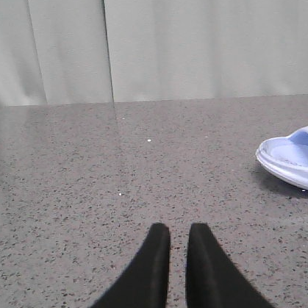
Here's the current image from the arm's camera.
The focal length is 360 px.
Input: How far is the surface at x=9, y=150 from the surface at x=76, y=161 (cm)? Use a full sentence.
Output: Measured in 3D, the distance from the surface at x=9, y=150 to the surface at x=76, y=161 is 10.4 cm.
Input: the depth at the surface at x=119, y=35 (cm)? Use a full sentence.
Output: The range from the camera to the surface at x=119, y=35 is 59.4 cm.
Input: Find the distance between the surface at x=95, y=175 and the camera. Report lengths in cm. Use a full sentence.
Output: The camera depth at the surface at x=95, y=175 is 38.2 cm.
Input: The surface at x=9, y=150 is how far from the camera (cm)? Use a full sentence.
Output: From the lens, the surface at x=9, y=150 is about 46.8 cm away.
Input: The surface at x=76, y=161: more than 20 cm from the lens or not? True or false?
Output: true
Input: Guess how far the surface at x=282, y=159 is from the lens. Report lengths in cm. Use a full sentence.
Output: The z-distance from the camera to the surface at x=282, y=159 is 32.6 cm.
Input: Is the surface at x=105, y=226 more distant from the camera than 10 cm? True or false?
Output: true
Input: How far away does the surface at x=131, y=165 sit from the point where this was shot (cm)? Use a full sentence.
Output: Along the camera's viewing axis, the surface at x=131, y=165 is 39.5 cm out.
